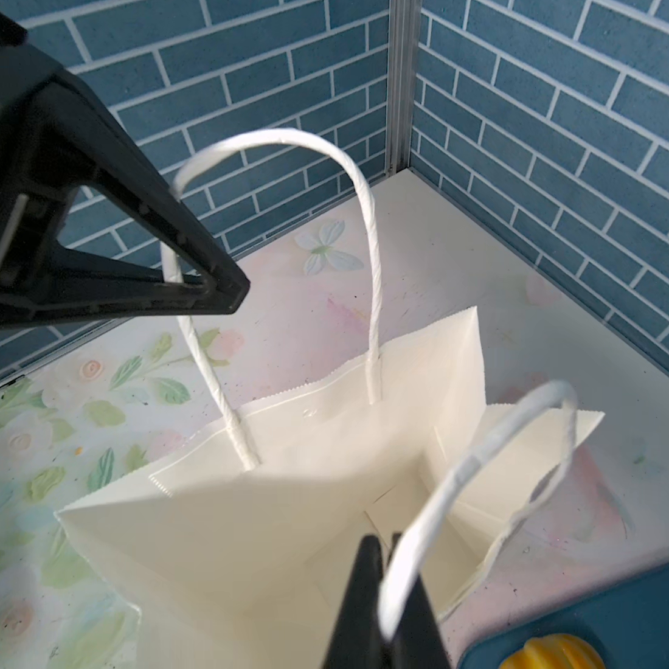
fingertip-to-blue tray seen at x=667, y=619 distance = 17.3 inches
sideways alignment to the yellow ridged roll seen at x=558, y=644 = 5.9 inches to the right
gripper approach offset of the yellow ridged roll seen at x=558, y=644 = 5.1 inches
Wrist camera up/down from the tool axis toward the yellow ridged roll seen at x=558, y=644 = down
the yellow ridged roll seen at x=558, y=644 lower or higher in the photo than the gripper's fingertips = lower
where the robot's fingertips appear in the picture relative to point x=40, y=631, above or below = above
